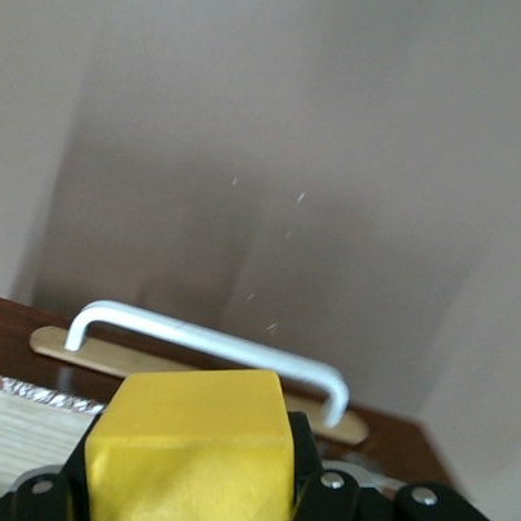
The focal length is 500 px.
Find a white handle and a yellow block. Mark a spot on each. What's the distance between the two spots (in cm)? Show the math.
White handle: pixel (314, 373), depth ≈ 28.1 cm
Yellow block: pixel (188, 450), depth ≈ 11.8 cm
Gap across the image ≈ 6.0 cm
Depth gap = 28.1 - 11.8 = 16.3 cm
Straight-line distance = sqrt(gap across the image^2 + depth gap^2) = sqrt(6.0^2 + 16.3^2) = 17.4 cm
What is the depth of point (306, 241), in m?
0.412
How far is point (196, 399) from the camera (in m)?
0.141
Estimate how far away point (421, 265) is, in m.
0.418
